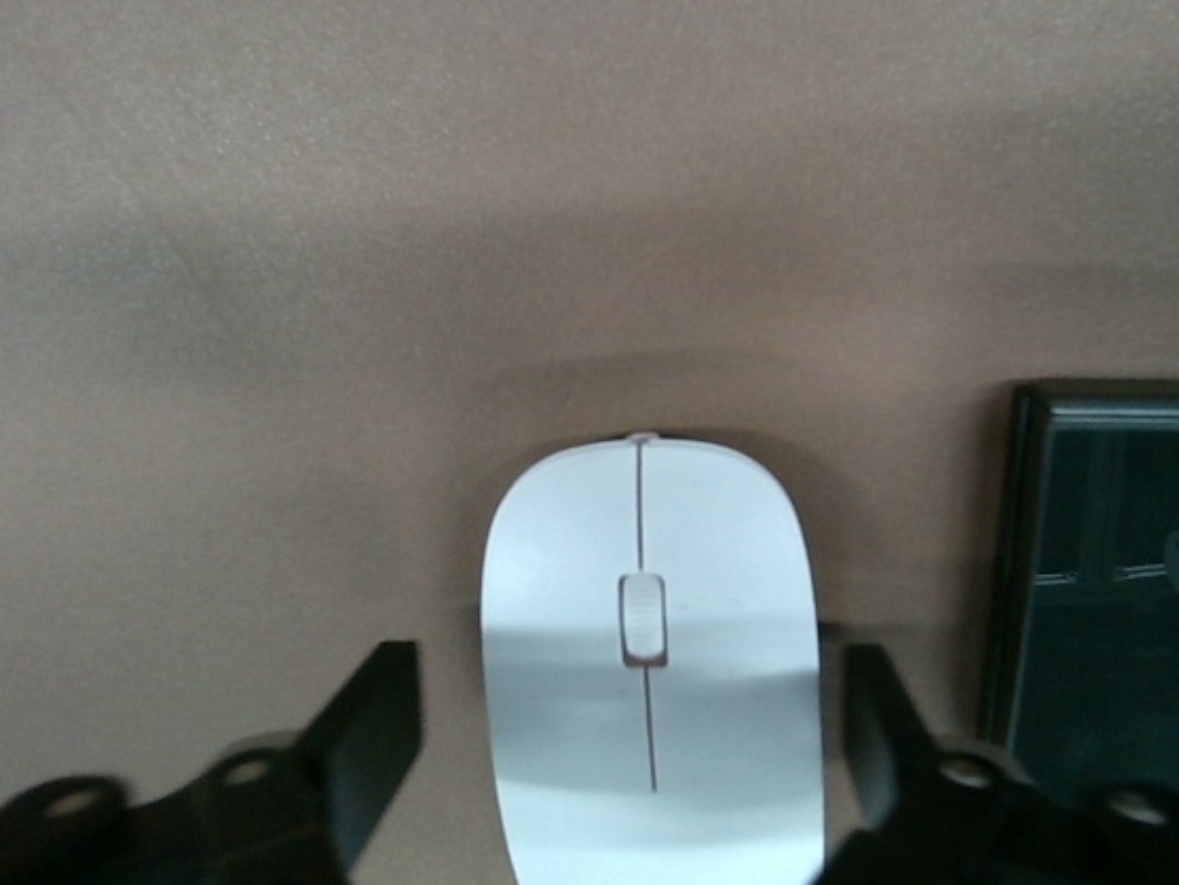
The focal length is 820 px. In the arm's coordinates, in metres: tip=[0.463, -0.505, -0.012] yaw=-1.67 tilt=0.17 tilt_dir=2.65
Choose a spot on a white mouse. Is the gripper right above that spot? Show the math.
White mouse: pixel (645, 689)
Going straight down, the gripper lands at: (631, 698)
Offset right in the picture ≈ 0.006 m
Offset up in the picture ≈ 0.019 m
Picture right, in the arm's axes = (cos(yaw), sin(yaw)) = (cos(-1.67), sin(-1.67)) = (-0.099, -0.995)
Picture up, in the arm's axes = (-sin(yaw), cos(yaw)) = (0.995, -0.099)
Move = offset right * picture right + offset up * picture up = 0.006 * (-0.099, -0.995) + 0.019 * (0.995, -0.099) = (0.018, -0.008) m
Goal = tip + move = (0.463, -0.505) + (0.018, -0.008) = (0.481, -0.513) m
Distance to move = sqrt(0.018^2 + (-0.008)^2) = 0.01970 m
Lined up (within 0.02 m)? 0.01970 < 0.02, so yes
